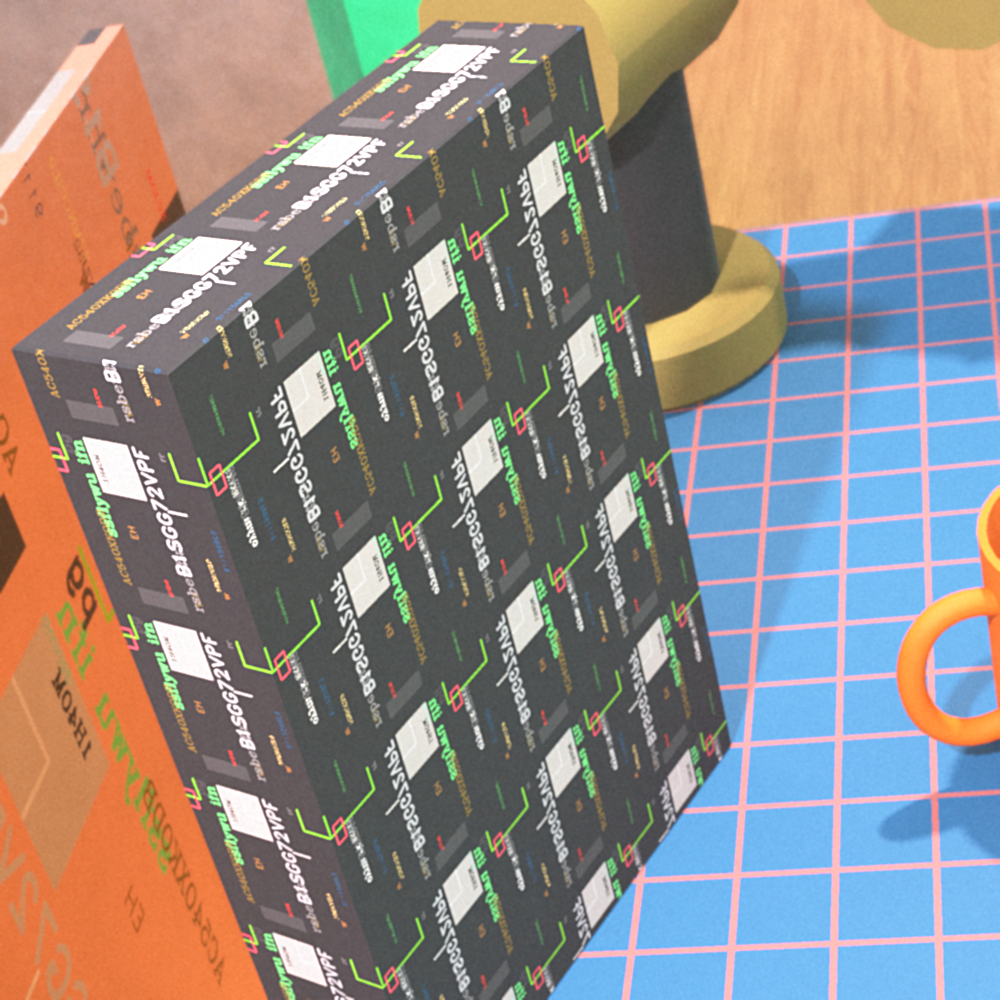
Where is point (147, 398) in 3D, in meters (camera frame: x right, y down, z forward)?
(-0.089, -0.026, 0.542)

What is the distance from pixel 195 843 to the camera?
3.767 feet

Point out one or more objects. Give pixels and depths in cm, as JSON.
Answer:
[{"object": "box", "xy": [401, 526], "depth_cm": 62.2}]

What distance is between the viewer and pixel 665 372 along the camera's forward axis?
3.318ft

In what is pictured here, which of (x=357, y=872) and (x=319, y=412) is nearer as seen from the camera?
(x=319, y=412)

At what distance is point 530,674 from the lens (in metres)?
0.693

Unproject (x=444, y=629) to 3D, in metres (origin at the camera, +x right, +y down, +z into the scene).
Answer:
(-0.017, 0.039, 0.649)

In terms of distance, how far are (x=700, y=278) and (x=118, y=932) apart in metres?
0.423

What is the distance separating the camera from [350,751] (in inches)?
24.35

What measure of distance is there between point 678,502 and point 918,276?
0.375 meters

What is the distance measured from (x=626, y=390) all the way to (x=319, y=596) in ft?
0.537

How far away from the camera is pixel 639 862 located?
2.537 ft

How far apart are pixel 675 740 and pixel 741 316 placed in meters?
0.299

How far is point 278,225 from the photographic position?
1.929 feet

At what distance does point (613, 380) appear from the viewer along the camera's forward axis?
708mm

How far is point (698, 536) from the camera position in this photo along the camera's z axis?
3.078ft

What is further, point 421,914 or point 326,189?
point 421,914

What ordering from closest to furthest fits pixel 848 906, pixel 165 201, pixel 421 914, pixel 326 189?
pixel 326 189, pixel 421 914, pixel 848 906, pixel 165 201
